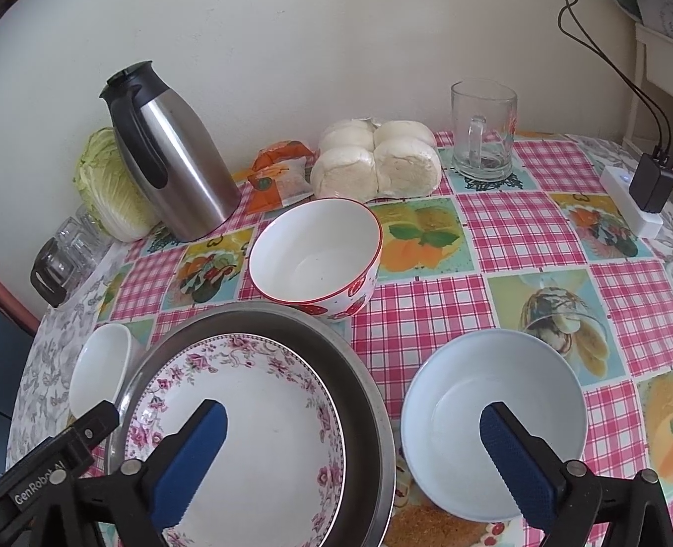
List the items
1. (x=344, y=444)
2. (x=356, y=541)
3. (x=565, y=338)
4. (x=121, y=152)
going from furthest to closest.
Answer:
(x=121, y=152), (x=565, y=338), (x=344, y=444), (x=356, y=541)

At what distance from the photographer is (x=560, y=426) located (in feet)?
0.415

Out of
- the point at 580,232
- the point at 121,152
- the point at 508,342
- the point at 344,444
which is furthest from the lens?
the point at 121,152

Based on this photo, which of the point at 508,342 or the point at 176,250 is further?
the point at 176,250

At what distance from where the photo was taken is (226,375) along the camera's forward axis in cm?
21.7

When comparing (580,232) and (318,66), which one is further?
(318,66)

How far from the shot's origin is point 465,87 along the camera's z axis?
0.304m

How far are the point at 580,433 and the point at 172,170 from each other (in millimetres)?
475

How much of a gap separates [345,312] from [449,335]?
0.284ft

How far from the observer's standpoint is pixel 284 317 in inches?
8.27

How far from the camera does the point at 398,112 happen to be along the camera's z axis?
0.463 metres

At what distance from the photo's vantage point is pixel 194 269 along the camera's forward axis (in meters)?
0.370

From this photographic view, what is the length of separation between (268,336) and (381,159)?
0.712ft

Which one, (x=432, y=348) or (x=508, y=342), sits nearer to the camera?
(x=508, y=342)

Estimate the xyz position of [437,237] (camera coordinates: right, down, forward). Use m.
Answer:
(0.101, -0.038, 0.294)

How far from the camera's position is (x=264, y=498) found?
157 mm

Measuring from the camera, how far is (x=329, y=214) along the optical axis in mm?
283

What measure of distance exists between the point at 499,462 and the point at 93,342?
0.382 metres

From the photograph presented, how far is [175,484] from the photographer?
62mm

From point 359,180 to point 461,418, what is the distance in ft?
0.843

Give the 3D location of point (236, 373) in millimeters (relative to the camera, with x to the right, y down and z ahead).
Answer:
(-78, 75, 216)

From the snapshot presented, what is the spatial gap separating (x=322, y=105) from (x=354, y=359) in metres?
0.443

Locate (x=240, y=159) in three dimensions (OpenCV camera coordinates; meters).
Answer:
(-0.182, -0.221, 0.532)
